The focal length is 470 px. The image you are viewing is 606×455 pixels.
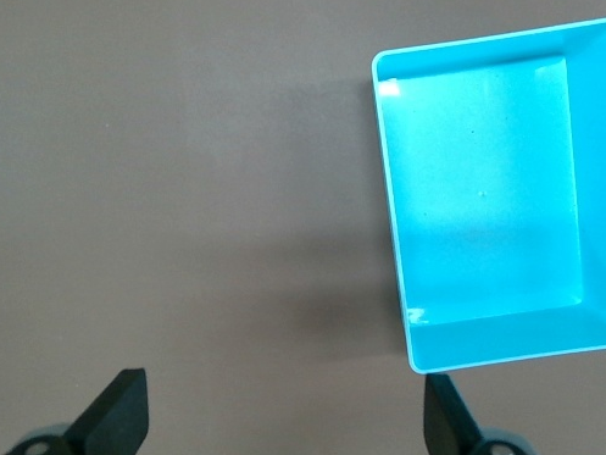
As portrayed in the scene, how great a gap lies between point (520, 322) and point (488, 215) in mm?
129

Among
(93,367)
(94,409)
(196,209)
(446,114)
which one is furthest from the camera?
(93,367)

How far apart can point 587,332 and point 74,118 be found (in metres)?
0.62

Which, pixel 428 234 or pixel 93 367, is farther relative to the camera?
pixel 93 367

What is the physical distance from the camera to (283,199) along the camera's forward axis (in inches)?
21.86

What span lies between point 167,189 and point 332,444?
1.239ft

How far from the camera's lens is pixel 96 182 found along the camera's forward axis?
0.56 m

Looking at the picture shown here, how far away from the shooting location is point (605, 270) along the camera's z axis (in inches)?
19.73

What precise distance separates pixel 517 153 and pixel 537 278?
5.99 inches

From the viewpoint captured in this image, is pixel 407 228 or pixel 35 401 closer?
pixel 407 228

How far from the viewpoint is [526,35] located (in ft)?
1.41

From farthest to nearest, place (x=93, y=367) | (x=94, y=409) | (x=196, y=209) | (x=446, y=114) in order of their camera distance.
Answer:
(x=93, y=367) > (x=196, y=209) > (x=446, y=114) > (x=94, y=409)

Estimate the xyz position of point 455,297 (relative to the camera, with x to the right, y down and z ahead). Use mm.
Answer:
(183, 83, 563)

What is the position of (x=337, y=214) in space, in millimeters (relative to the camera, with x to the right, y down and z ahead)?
(40, -16, 555)

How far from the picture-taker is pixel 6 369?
1.995 ft

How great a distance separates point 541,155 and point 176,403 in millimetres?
536

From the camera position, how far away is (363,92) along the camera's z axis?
20.89 inches

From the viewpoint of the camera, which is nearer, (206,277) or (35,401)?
(206,277)

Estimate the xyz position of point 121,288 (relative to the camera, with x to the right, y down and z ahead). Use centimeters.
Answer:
(-22.0, 7.4, 58.3)

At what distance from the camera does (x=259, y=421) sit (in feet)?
1.98

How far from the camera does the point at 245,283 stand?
574 mm

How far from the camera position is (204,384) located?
1.963 ft

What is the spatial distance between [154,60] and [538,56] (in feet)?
1.41
